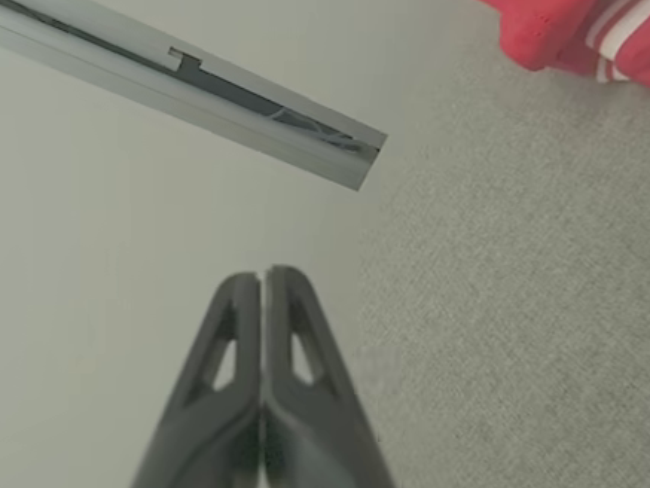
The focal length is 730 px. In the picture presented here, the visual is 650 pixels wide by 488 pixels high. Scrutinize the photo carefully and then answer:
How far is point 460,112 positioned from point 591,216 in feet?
0.474

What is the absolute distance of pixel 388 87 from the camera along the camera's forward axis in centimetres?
76.3

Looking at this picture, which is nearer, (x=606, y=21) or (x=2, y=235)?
(x=606, y=21)

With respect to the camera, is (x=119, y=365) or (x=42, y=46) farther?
(x=119, y=365)

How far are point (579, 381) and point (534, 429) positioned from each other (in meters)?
0.023

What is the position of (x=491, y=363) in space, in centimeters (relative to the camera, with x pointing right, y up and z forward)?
(6.3, -4.5, 28.7)

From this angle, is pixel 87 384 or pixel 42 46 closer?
pixel 42 46

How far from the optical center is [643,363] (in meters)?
0.222

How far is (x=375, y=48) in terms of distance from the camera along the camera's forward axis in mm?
748

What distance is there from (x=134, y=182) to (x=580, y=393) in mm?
600

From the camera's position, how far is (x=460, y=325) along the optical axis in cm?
31.7

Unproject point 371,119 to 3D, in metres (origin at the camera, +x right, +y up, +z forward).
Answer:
(0.047, 0.131, 0.774)

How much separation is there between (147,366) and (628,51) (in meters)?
0.688

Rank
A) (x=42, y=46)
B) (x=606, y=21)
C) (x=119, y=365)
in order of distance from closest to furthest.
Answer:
(x=606, y=21) → (x=42, y=46) → (x=119, y=365)

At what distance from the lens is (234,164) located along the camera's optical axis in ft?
2.517

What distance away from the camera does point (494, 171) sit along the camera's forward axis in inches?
13.34

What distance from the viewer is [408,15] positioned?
2.422 feet

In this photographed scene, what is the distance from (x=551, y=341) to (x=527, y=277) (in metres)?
0.034

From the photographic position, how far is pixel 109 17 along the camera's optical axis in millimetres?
702

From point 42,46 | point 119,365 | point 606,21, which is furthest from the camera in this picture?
point 119,365

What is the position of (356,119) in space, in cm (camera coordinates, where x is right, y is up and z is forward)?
(3.1, 13.1, 77.3)

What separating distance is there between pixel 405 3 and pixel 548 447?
578mm

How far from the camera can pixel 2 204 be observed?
0.745 m
